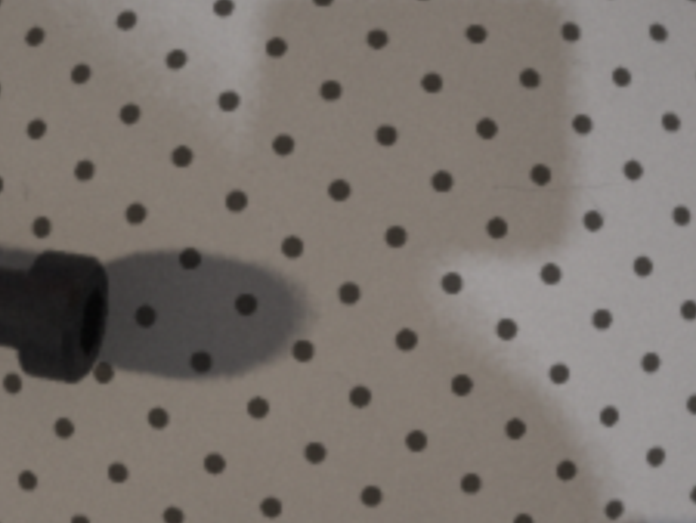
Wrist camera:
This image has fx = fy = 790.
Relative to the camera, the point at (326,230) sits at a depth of 0.162 metres.
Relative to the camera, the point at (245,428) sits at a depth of 0.160 metres.
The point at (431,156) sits 0.163 metres from the camera.
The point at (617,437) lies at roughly 0.161 metres from the camera.
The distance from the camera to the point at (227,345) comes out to 0.160 metres.
